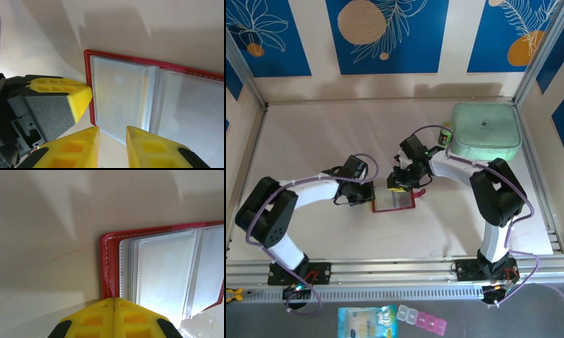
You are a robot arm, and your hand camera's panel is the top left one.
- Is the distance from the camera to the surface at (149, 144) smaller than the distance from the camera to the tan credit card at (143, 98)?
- yes
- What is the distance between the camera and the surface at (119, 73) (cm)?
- 11.9 centimeters
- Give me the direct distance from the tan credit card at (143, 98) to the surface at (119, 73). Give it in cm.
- 2.9 centimeters
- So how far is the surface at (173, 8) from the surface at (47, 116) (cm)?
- 13.1 centimeters
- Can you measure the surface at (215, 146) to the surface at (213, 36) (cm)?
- 7.5 centimeters
